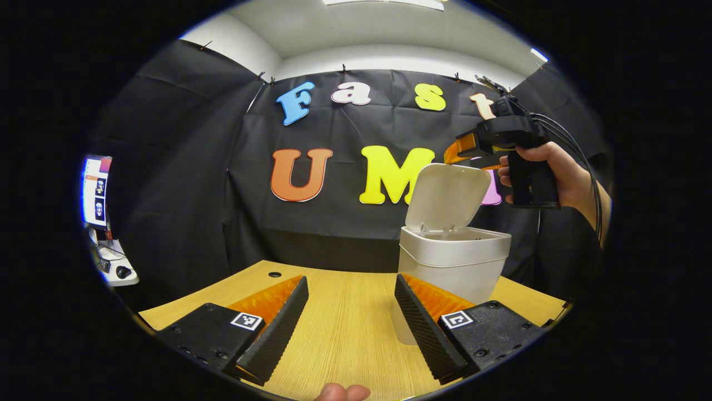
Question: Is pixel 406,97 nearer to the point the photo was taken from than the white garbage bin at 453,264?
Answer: no

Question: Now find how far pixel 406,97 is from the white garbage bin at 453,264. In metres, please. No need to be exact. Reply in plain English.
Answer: The Euclidean distance from the white garbage bin at 453,264 to pixel 406,97 measures 0.92 m.

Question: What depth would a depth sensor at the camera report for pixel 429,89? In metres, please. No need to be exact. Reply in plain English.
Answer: The camera's distance to pixel 429,89 comes out to 0.74 m.

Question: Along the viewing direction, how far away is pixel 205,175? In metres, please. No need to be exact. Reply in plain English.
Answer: From the viewpoint of this photo, pixel 205,175 is 0.56 m away.

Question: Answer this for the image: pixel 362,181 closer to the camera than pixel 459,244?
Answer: no

